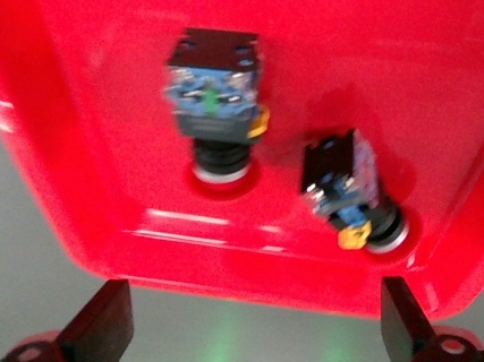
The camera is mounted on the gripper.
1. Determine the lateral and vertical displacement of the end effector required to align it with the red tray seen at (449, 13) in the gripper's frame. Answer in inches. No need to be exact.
It's 3 in right and 4 in up in the gripper's frame.
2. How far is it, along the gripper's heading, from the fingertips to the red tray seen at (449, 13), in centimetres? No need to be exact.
2 cm forward.
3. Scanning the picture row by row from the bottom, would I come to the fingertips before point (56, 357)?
No.
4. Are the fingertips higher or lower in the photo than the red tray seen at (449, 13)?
In the photo, the fingertips appear lower than the red tray seen at (449, 13).
